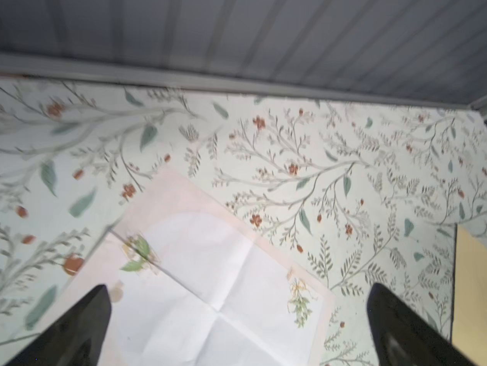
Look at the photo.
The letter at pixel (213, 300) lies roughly 188 mm from the fingertips.
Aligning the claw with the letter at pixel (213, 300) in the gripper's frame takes 22 mm left and 153 mm down.
